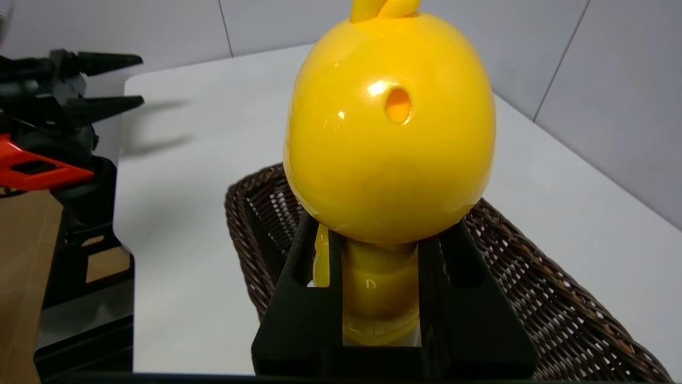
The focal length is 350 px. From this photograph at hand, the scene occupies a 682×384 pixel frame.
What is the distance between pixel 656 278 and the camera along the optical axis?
37.3cm

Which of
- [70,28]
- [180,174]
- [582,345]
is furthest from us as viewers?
[70,28]

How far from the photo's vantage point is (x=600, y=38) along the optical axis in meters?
0.42

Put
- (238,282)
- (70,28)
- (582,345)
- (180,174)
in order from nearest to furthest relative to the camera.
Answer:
(582,345), (238,282), (180,174), (70,28)

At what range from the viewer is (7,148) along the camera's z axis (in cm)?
31.9

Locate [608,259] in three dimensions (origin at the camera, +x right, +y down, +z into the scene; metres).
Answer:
(0.298, 0.071, 0.386)

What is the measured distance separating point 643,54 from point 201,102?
1.984 ft

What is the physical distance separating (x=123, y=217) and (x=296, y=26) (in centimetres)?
48.7

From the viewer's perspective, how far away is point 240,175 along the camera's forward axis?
0.45 meters

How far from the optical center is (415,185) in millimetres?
81

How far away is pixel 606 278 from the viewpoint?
1.216 feet

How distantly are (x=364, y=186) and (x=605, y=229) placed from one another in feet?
1.51

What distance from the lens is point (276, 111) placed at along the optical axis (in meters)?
0.56

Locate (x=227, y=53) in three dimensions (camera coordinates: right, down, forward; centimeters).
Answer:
(-22.6, -27.8, 67.4)

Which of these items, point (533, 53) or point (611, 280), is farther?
point (533, 53)

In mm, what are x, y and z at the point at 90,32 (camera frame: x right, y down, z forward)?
(-411, -266, 559)

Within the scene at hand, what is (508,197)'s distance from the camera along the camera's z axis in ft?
1.48

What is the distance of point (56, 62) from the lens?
0.35 m

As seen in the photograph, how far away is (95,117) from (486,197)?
0.46m

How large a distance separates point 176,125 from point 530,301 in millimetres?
517

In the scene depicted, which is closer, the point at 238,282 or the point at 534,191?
the point at 238,282

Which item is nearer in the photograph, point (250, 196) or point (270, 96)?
point (250, 196)

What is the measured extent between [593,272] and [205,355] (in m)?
0.40
